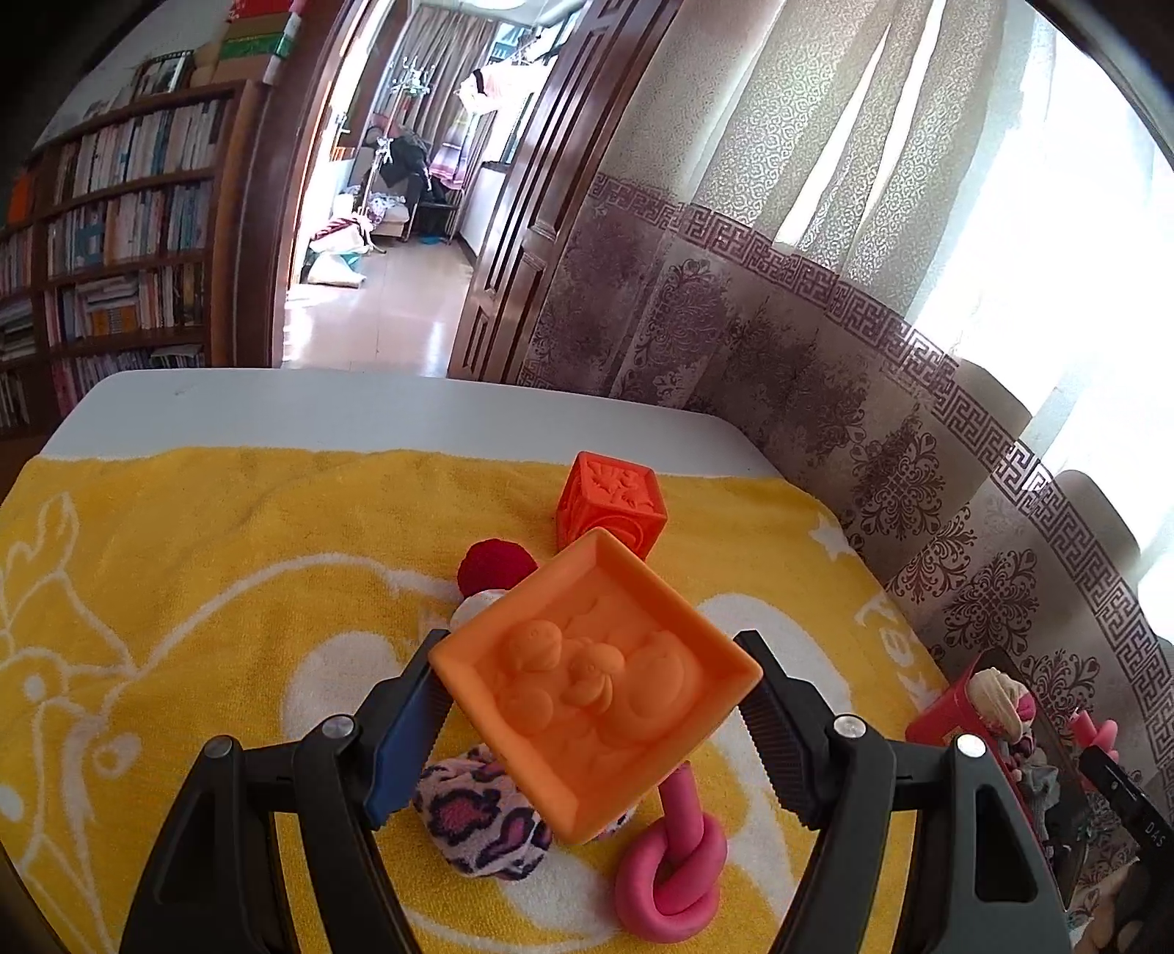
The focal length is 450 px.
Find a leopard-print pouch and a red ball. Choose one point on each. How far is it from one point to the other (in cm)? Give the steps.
Leopard-print pouch: pixel (478, 815), depth: about 12.0 cm
Red ball: pixel (494, 563), depth: about 21.6 cm
Offset across the image: about 7.5 cm
Depth offset = 21.6 - 12.0 = 9.6 cm
Straight-line distance = sqrt(offset across the image^2 + depth offset^2) = sqrt(7.5^2 + 9.6^2) = 12.2 cm
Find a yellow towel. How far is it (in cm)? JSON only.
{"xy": [221, 558], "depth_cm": 18.2}
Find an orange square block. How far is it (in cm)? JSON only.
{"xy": [595, 683], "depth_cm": 8.3}
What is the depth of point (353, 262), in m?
2.321
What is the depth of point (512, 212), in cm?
112.1
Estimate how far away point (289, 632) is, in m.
0.175
